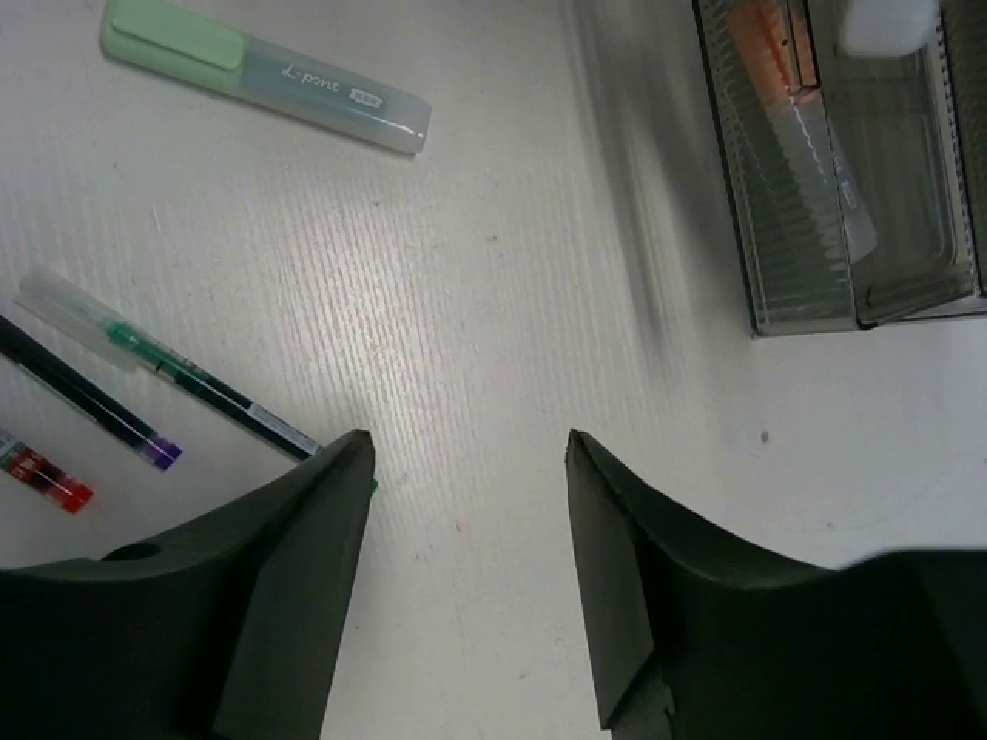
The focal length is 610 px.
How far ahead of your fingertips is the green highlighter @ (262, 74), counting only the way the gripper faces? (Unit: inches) 5.8in
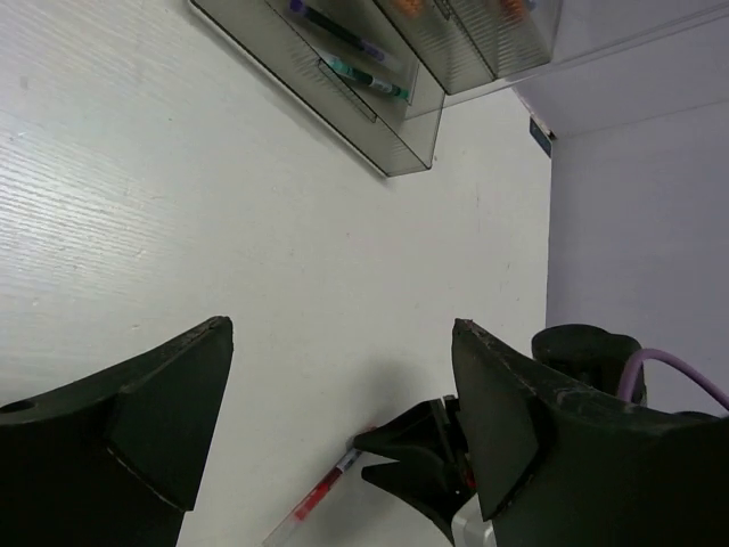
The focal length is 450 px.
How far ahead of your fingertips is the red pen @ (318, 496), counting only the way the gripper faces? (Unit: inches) 0.5in
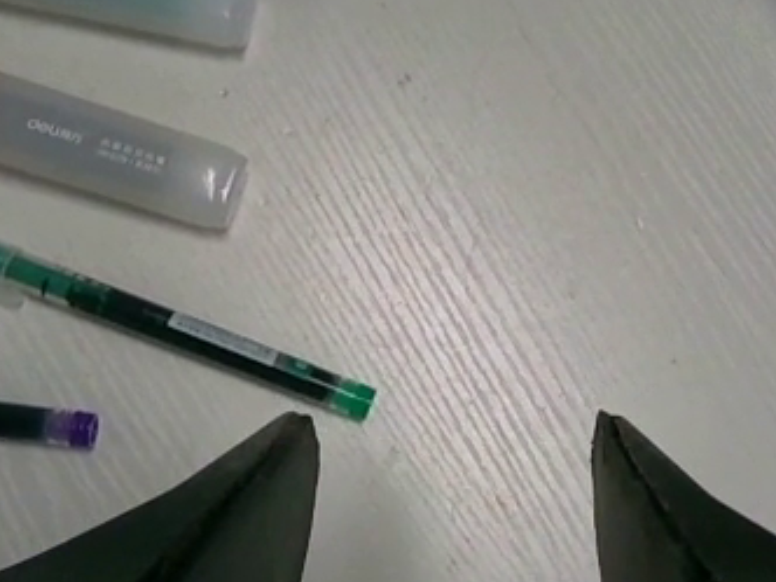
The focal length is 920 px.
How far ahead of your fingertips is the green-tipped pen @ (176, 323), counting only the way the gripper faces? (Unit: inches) 3.0in
